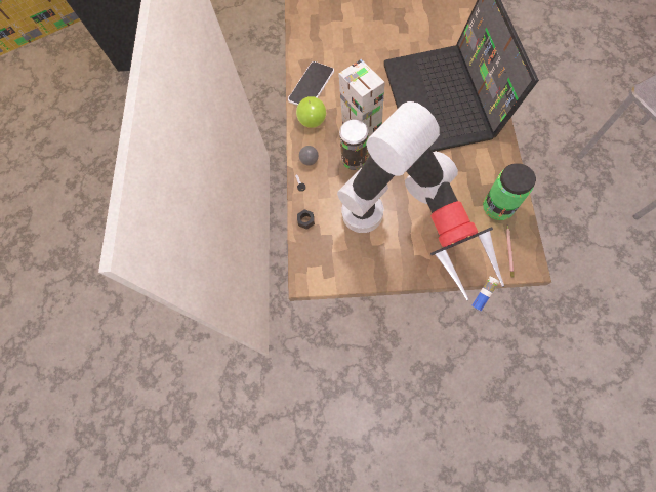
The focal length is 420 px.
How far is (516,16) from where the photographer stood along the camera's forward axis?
7.893 feet

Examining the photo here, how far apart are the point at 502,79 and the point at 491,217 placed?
0.323 meters

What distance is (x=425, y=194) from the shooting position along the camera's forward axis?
854 millimetres

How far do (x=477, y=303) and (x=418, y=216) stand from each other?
0.854 feet

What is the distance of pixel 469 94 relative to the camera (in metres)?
1.091

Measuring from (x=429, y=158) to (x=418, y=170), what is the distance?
2.7cm

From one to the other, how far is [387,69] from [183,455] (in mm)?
1648

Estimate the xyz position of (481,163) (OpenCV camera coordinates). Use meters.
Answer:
(0.378, -0.204, 1.032)

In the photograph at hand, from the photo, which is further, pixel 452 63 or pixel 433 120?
pixel 452 63

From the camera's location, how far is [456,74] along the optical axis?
1.119 metres

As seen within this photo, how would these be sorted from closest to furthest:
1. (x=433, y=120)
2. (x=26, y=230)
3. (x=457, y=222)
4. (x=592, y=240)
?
(x=433, y=120)
(x=457, y=222)
(x=592, y=240)
(x=26, y=230)

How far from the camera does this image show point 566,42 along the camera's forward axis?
2313 mm

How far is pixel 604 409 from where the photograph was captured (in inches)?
65.36

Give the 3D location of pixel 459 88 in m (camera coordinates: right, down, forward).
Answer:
(0.347, -0.414, 1.100)

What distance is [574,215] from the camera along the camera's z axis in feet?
6.413

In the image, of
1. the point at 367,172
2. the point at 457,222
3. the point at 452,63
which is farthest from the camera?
the point at 452,63

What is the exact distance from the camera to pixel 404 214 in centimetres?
99.9

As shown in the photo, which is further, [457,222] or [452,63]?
[452,63]

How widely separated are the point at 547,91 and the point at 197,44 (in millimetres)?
1859

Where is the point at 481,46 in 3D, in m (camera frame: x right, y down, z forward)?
(0.381, -0.496, 1.040)

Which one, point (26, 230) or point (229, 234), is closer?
point (229, 234)

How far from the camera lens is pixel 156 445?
1.742 m

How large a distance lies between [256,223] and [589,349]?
1491 millimetres
